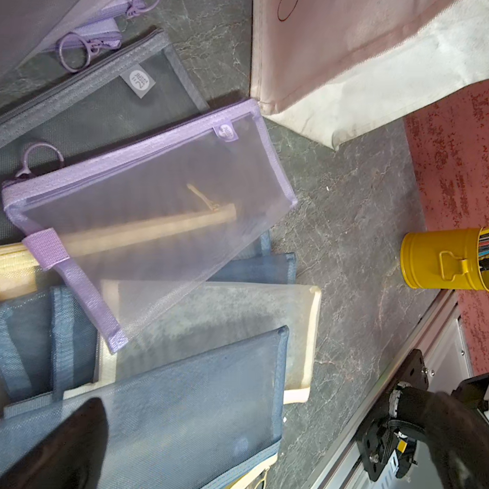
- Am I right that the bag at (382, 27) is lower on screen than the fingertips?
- No.
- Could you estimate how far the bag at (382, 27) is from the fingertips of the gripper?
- My estimate: 0.265 meters.
